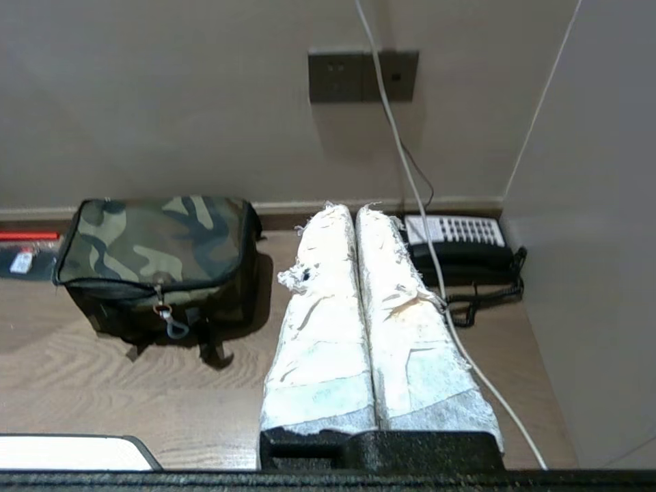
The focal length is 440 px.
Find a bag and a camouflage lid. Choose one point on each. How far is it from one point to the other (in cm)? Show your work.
Bag: pixel (156, 268), depth ≈ 74.3 cm
Camouflage lid: pixel (168, 241), depth ≈ 77.0 cm
Gap across the image ≈ 4.8 cm
Depth gap = 77.0 - 74.3 = 2.7 cm
Distance = √(gap across the image² + depth gap²) = √(4.8² + 2.7²) = 5.5 cm
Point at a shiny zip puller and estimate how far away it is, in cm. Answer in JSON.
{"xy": [178, 329], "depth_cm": 80.2}
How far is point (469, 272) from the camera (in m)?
0.868
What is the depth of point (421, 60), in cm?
71.6
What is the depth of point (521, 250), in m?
0.847
